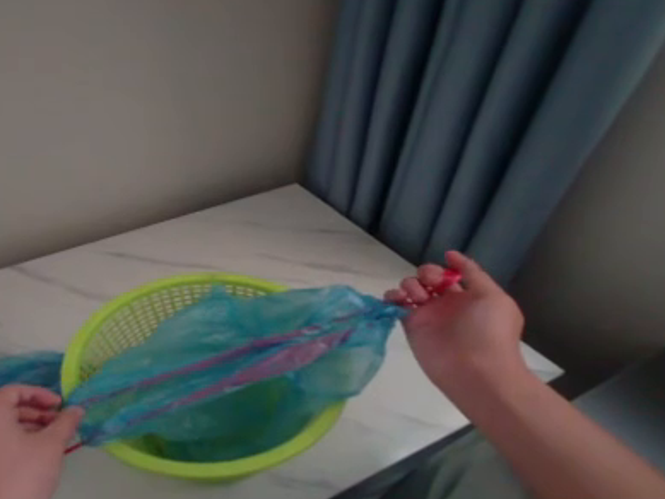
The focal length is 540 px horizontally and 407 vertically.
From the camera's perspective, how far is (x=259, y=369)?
0.407 metres

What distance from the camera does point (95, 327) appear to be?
1.591 ft

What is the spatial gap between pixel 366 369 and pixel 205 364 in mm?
127

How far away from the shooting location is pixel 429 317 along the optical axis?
448 mm

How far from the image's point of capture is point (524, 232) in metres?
0.778

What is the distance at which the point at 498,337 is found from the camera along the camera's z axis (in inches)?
15.54

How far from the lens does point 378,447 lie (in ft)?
2.149

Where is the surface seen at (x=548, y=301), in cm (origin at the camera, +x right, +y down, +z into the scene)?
(28.5, 9.7, 82.4)

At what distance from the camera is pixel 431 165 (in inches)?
31.29

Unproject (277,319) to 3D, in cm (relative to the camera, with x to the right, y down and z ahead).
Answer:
(-5.4, 8.5, 48.7)

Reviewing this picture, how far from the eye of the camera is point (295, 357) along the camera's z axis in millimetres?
420

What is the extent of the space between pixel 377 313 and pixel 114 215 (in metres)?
0.520

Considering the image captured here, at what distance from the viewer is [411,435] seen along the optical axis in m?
0.669

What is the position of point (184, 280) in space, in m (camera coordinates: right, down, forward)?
(-0.155, 0.044, 0.530)

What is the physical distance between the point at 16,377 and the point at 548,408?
570 mm
